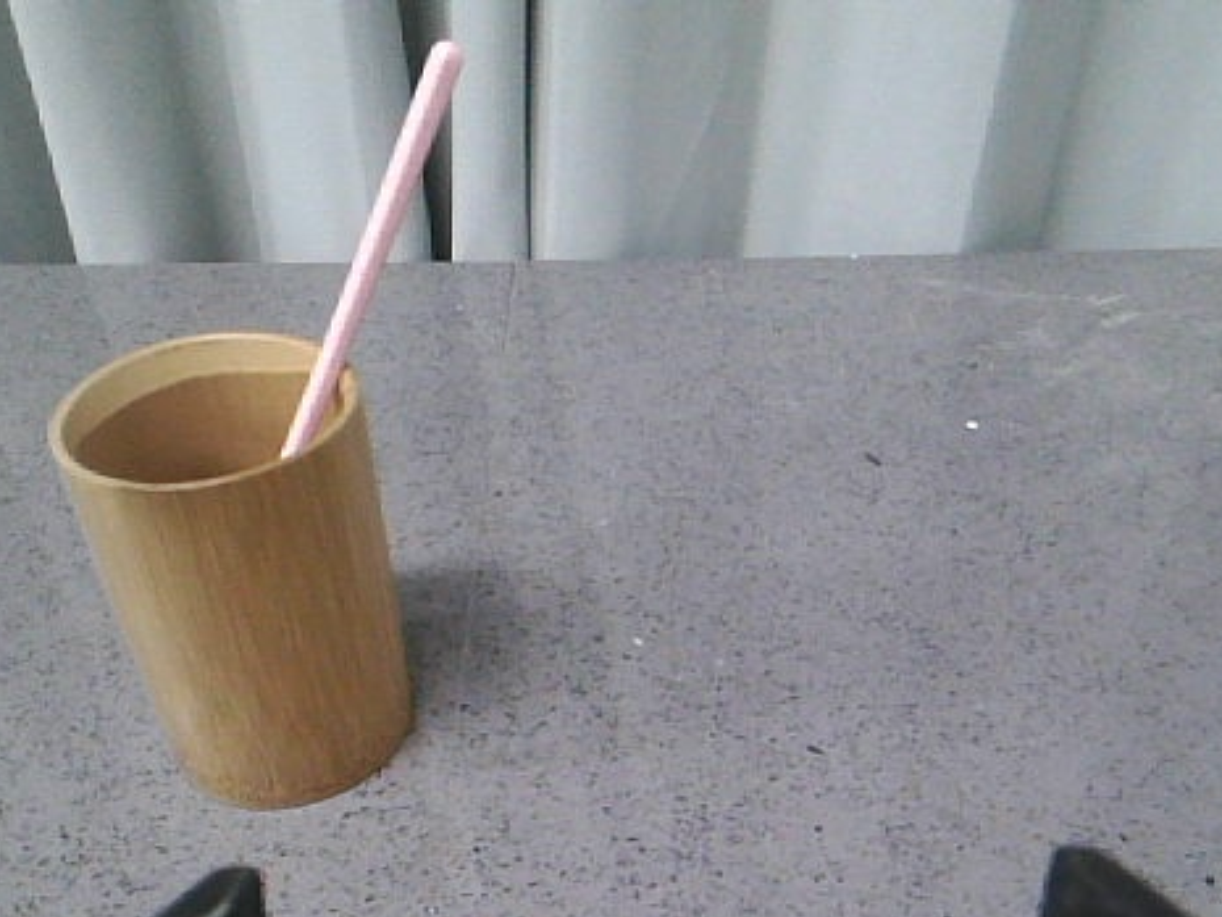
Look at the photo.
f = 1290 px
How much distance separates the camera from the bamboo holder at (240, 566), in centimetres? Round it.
35 cm
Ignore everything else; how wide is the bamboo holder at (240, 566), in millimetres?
77 mm
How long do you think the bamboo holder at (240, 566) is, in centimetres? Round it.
15 cm
